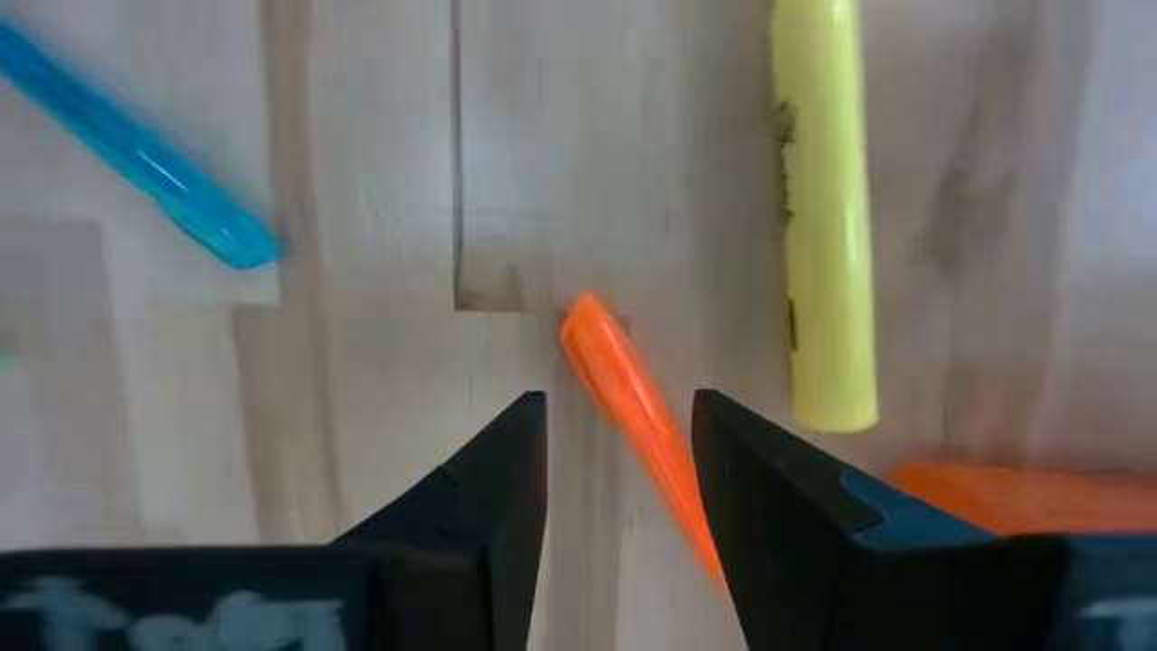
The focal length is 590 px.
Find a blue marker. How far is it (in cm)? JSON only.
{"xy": [210, 216], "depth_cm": 13.3}
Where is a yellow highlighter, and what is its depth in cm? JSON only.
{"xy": [818, 62], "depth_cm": 11.7}
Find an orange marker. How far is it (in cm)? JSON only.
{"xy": [597, 344], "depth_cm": 13.7}
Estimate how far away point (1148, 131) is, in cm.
13.1
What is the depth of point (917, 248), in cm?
13.8
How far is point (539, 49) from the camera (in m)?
0.131
